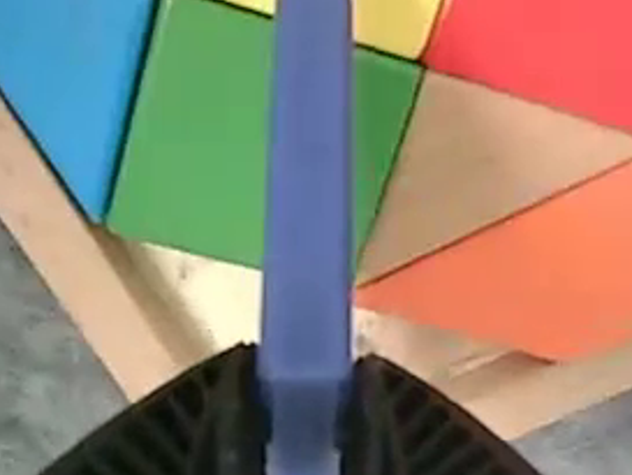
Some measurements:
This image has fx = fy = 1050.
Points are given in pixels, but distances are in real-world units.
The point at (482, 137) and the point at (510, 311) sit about 2.8 cm from each other.
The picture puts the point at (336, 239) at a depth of 11.5 cm.
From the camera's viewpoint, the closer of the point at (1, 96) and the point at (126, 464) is the point at (126, 464).
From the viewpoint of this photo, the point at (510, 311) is 15.8 cm away.
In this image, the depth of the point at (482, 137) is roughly 14.6 cm.
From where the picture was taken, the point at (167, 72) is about 14.2 cm away.
